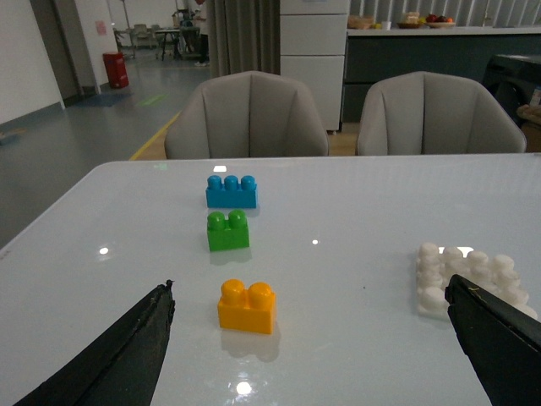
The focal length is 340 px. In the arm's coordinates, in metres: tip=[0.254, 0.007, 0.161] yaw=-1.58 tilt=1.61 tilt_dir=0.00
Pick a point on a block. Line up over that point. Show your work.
Block: at (247, 306)
Where the gripper would land: below the image
Gap right in the image ≈ -0.029 m
Gap up in the image ≈ 0.206 m
Image right, in the arm's axes = (cos(yaw), sin(yaw)) = (cos(-1.58), sin(-1.58)) = (-0.009, -1.000)
Image up, in the arm's axes = (-sin(yaw), cos(yaw)) = (1.000, -0.009)
Move = gap right · image right + gap up · image up = -0.029 · (-0.009, -1.000) + 0.206 · (1.000, -0.009) = (0.206, 0.027) m
Target = tip + move = (0.254, 0.007) + (0.206, 0.027) = (0.460, 0.034) m
Distance to move = √(0.206² + 0.027²) = 0.208 m
Lined up before the move (within 0.02 m)? 0.208 ≥ 0.02, so no
